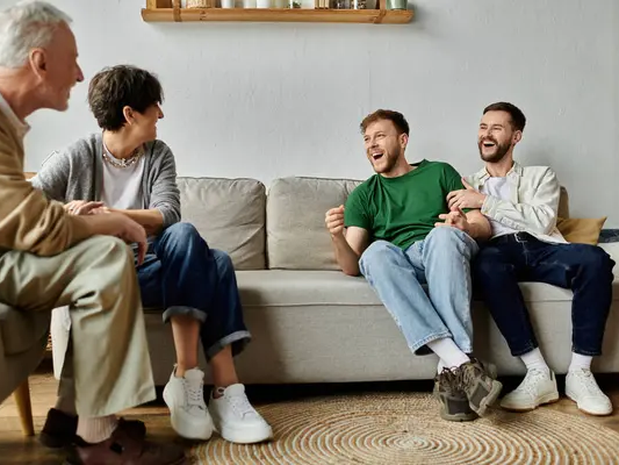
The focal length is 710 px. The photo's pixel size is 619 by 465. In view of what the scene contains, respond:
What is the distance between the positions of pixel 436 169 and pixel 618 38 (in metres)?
1.27

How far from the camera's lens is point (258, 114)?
303cm

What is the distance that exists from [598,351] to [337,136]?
1.39 m

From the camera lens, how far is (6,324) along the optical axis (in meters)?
1.43

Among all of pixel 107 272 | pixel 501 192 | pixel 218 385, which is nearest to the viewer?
pixel 107 272

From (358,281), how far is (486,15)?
1504 mm

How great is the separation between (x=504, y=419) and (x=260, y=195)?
1.27 metres

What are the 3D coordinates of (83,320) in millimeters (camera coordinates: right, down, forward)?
(-462, 179, 1440)

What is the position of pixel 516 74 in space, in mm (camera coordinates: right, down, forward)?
(899, -685, 3104)

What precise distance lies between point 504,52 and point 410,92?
0.45 metres

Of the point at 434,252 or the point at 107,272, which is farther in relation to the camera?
the point at 434,252

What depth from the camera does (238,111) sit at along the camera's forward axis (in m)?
3.02

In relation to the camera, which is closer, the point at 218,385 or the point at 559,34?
the point at 218,385

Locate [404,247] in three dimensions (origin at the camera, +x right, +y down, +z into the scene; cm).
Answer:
(32, 5, 239)

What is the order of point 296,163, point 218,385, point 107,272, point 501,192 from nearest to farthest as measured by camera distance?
point 107,272, point 218,385, point 501,192, point 296,163

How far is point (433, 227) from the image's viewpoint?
2.41 metres

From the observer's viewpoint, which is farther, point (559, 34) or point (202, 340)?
point (559, 34)

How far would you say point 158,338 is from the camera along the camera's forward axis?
2116 millimetres

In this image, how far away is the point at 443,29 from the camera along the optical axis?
121 inches

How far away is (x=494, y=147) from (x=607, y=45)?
3.11ft

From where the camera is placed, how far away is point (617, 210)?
3174 mm

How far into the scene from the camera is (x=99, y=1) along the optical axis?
9.68 feet

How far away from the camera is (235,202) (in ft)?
8.98
